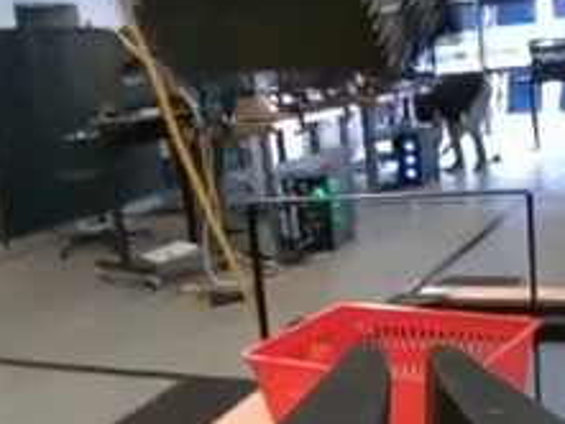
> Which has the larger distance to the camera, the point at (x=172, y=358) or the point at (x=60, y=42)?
The point at (x=60, y=42)
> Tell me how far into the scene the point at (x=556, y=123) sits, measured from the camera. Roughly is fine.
4.6 m
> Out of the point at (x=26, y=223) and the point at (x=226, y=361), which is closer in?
The point at (x=226, y=361)
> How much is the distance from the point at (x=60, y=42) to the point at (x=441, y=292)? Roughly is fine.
4.8 m
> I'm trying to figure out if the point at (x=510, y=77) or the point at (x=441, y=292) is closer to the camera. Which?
The point at (x=441, y=292)
